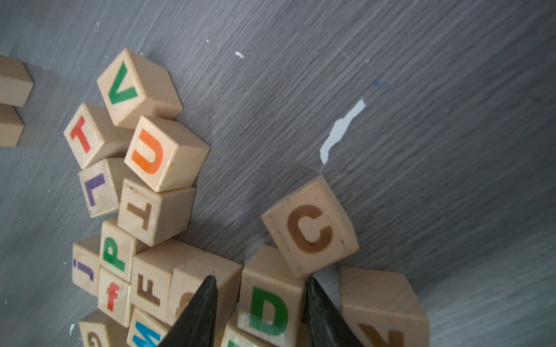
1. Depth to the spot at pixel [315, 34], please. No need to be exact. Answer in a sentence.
The depth is 97 mm.
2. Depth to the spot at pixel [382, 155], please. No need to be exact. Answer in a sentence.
The depth is 93 mm.
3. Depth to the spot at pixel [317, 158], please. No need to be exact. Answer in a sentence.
The depth is 103 mm.
